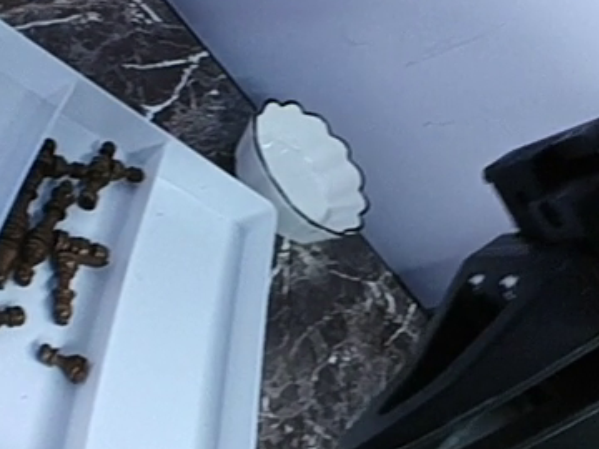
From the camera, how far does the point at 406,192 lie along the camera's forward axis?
640 millimetres

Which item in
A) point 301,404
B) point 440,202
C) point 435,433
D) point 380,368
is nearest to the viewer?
point 435,433

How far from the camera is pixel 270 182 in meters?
0.452

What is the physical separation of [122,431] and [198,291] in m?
0.122

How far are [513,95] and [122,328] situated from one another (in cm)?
43.3

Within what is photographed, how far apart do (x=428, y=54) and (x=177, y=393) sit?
407 mm

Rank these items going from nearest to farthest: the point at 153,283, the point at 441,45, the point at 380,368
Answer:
the point at 153,283 → the point at 380,368 → the point at 441,45

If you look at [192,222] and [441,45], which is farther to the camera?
[441,45]

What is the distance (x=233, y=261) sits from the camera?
1.433 feet

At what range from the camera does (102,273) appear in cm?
34.7

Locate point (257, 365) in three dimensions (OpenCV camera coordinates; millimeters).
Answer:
(-28, 91, 363)

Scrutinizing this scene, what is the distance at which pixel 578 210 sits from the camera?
123 mm

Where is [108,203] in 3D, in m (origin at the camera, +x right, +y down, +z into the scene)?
(-0.130, -0.015, 0.376)

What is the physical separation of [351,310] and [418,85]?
0.242 m

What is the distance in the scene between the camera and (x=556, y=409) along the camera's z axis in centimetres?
12.7

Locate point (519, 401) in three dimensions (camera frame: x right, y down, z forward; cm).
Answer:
(5.5, 4.5, 13.2)

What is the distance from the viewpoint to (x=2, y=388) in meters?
0.266

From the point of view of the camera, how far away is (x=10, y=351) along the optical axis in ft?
0.918

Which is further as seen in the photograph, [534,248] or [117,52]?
[117,52]

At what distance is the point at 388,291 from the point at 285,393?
0.206 metres

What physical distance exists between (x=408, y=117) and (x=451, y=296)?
45.1 centimetres

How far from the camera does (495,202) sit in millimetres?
609

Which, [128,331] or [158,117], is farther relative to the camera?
[158,117]
